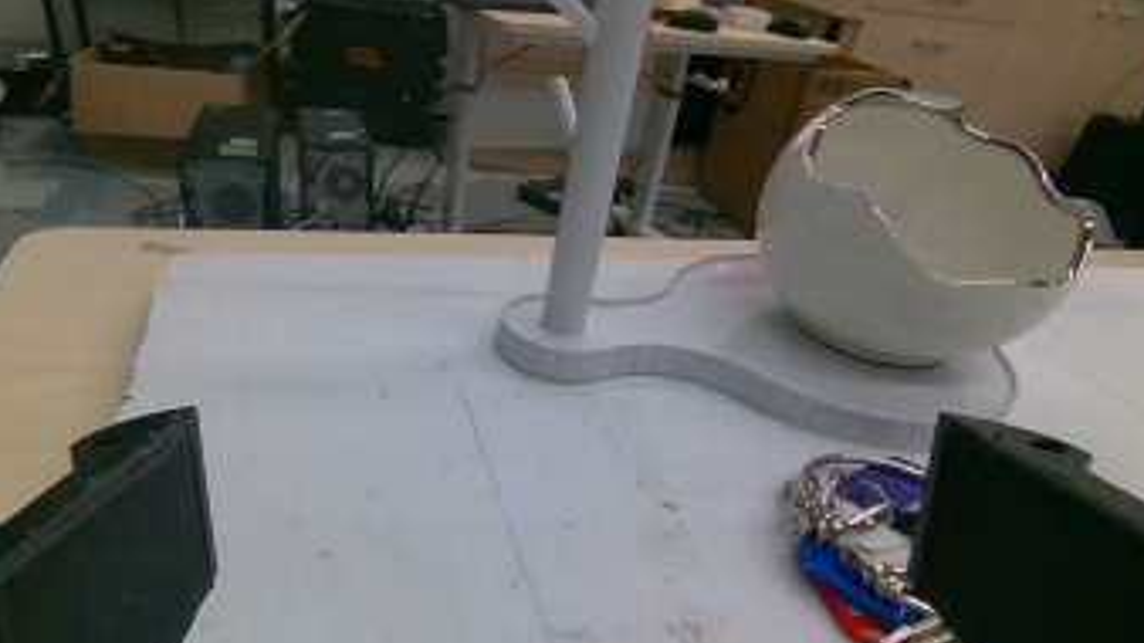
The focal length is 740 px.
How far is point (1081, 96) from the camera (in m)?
2.701
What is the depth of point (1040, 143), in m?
2.780
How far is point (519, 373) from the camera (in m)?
0.324
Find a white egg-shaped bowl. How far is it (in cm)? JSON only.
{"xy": [973, 235], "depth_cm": 36.4}
